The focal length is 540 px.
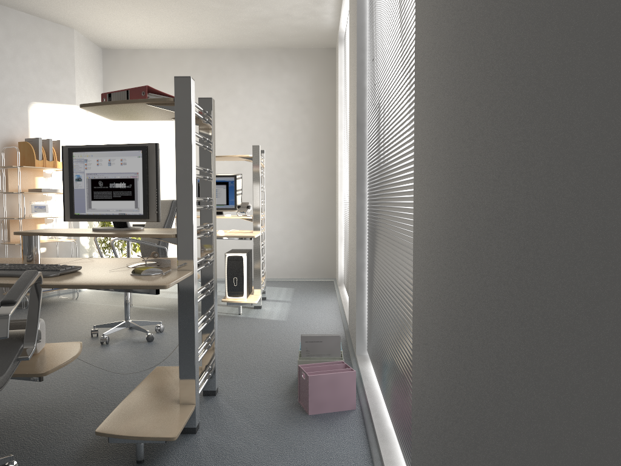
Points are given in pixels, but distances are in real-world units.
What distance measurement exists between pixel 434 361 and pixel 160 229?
74.6 inches

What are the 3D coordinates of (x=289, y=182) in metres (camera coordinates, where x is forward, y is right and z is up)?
(6.97, -0.27, 0.66)

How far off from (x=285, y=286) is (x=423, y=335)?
17.6 feet

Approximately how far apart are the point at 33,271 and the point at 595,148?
1.89m

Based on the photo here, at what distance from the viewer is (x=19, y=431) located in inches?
95.4

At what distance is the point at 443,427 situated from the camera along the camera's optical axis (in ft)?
3.48

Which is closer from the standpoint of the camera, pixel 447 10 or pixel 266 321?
pixel 447 10

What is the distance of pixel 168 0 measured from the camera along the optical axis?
525 centimetres

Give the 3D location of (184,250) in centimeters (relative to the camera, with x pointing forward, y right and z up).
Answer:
(234, -55, -8)

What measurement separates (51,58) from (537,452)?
6455 millimetres

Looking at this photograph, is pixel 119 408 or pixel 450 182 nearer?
pixel 450 182

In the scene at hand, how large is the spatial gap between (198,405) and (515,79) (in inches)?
84.6

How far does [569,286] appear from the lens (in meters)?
0.53

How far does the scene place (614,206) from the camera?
0.45 metres

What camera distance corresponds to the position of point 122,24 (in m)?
5.95

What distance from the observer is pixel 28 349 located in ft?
6.13

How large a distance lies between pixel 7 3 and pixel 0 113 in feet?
3.55

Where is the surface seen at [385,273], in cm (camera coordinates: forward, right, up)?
(249, 35, -19)

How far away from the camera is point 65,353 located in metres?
2.67

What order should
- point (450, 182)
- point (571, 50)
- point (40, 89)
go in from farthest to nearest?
point (40, 89)
point (450, 182)
point (571, 50)

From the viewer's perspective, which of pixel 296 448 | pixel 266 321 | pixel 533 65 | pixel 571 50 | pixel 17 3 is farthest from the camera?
pixel 17 3

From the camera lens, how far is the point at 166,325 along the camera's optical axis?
4493 mm

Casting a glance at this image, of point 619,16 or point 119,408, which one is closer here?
point 619,16
